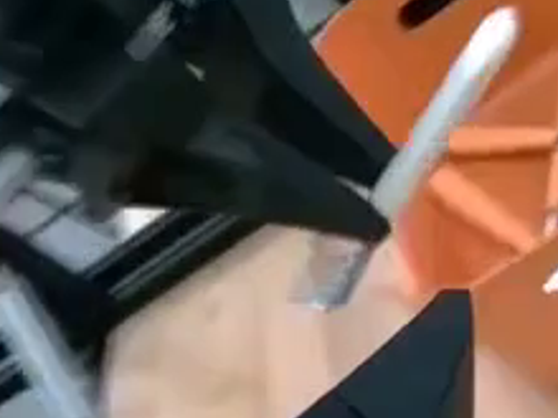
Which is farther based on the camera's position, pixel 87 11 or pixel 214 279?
pixel 214 279

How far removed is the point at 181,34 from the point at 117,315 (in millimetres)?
505

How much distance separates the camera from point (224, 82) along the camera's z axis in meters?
0.245

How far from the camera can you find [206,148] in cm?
21.5

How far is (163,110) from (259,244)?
0.450 meters

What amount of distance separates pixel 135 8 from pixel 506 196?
325 millimetres

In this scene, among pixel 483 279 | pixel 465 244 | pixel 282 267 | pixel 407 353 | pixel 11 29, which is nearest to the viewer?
pixel 407 353

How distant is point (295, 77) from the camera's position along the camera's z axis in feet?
0.736

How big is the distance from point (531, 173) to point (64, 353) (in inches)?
15.34

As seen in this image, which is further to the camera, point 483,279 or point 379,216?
point 483,279

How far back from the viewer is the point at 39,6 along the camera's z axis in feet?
0.681

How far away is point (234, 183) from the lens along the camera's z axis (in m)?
0.225

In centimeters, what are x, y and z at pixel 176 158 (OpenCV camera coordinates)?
(-2.5, -1.3, 22.5)

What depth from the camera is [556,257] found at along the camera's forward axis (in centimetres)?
31.0

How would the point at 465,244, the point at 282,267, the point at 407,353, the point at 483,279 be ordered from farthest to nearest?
the point at 282,267 > the point at 465,244 > the point at 483,279 > the point at 407,353

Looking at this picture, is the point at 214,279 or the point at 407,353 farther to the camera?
the point at 214,279

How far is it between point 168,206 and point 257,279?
1.282 ft

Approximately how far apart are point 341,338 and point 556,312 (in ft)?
0.683

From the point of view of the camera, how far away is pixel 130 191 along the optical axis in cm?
23.6

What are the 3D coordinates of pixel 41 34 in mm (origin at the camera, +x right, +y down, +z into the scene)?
(-53, -41, 209)

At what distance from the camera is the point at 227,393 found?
56.9 cm

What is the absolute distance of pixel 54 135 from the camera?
21.0 centimetres

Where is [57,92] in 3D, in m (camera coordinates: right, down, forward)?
(-0.049, -0.027, 0.204)
